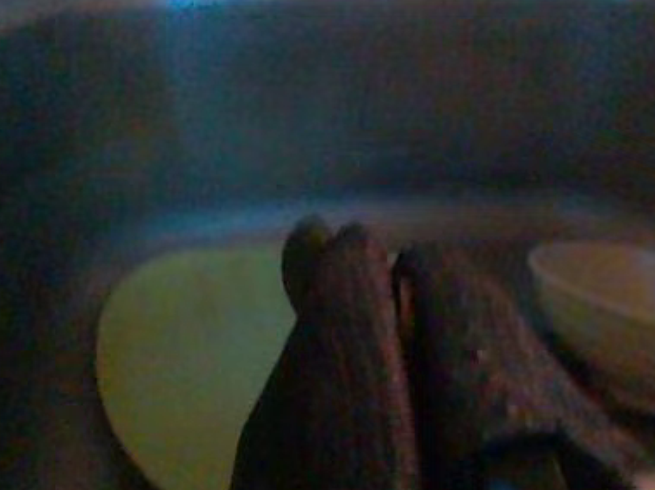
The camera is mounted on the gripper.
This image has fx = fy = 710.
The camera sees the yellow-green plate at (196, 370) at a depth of 14.1 inches.
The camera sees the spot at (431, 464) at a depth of 2.6 inches.
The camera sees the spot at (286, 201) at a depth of 17.9 inches.
